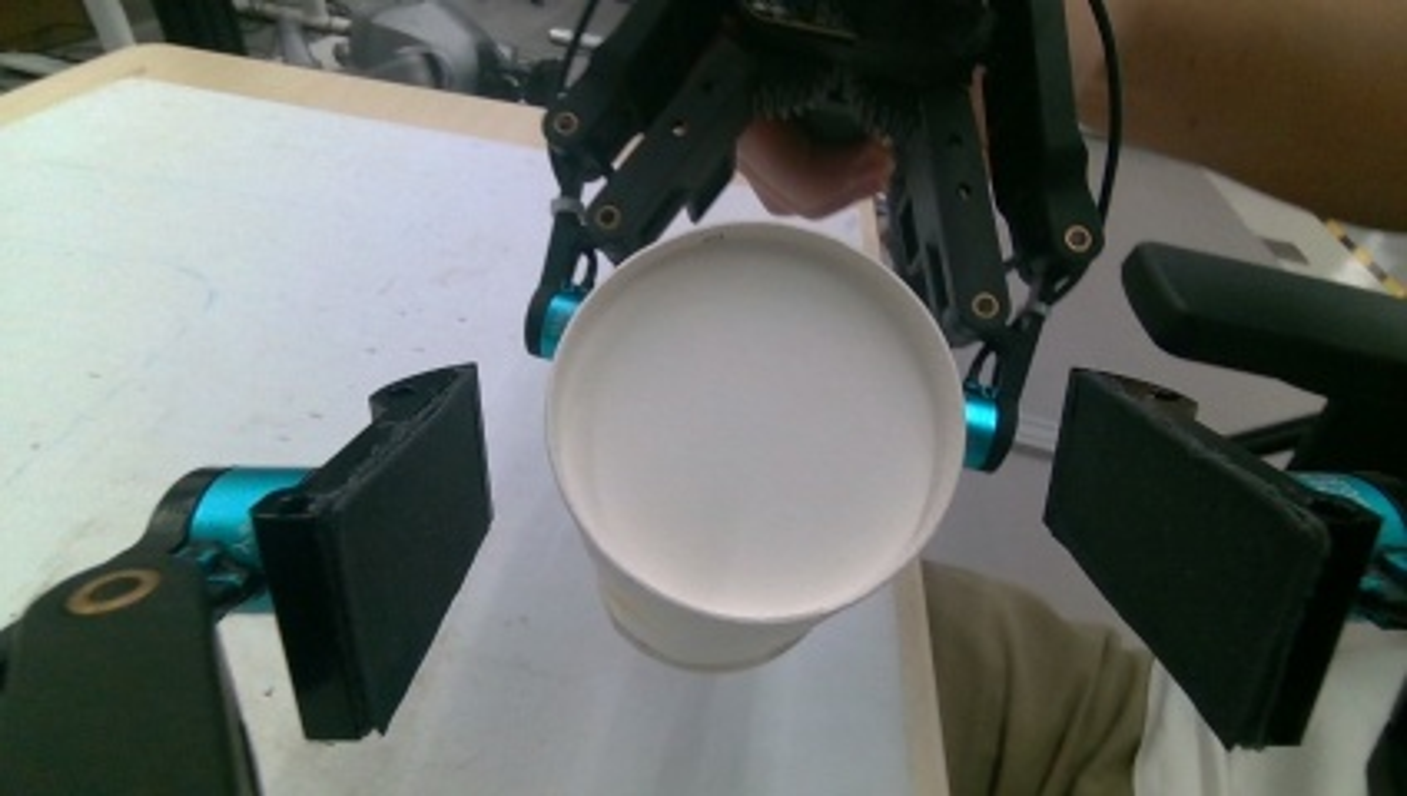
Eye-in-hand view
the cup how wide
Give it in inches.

2.2

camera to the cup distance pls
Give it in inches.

4.0

